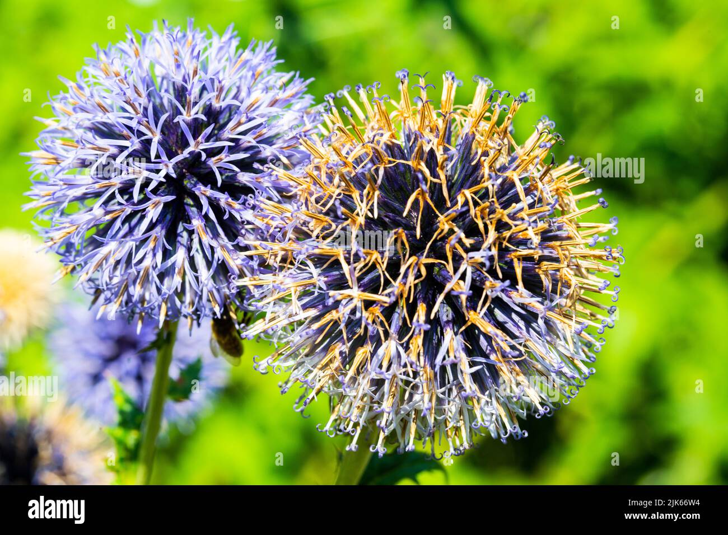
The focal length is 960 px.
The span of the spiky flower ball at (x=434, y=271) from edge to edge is 5.1 centimetres.
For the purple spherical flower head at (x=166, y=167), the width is 4.2 centimetres.
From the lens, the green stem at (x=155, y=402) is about 14.4 centimetres away.
